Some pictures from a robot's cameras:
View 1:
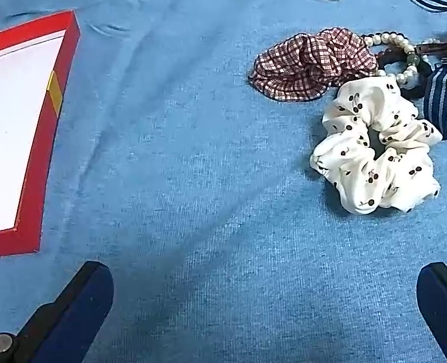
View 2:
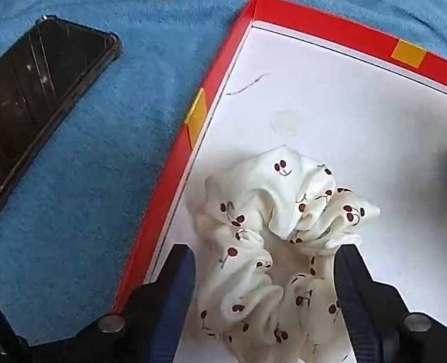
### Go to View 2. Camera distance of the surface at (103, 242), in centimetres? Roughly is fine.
16 cm

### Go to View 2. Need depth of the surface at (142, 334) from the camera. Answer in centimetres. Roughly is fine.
8 cm

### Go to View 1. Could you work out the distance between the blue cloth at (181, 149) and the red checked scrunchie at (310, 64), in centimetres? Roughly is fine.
11 cm

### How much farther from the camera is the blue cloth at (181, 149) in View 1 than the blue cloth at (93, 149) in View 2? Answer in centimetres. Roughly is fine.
6 cm

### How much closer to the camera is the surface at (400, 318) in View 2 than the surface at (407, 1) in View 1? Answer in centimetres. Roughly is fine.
28 cm

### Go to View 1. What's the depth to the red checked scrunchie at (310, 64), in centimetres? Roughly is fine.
24 cm

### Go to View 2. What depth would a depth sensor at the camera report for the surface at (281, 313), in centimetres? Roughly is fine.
12 cm

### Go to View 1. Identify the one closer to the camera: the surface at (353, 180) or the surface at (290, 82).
the surface at (353, 180)

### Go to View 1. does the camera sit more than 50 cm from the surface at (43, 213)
no

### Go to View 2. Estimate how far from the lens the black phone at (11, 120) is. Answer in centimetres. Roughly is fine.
18 cm

